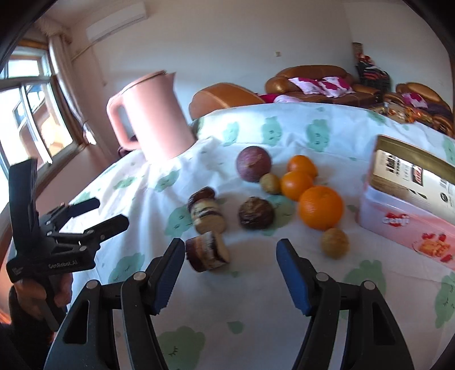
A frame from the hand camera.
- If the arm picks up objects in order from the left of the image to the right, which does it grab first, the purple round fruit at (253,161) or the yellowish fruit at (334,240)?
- The purple round fruit.
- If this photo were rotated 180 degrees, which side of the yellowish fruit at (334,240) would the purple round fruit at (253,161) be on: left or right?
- Right.
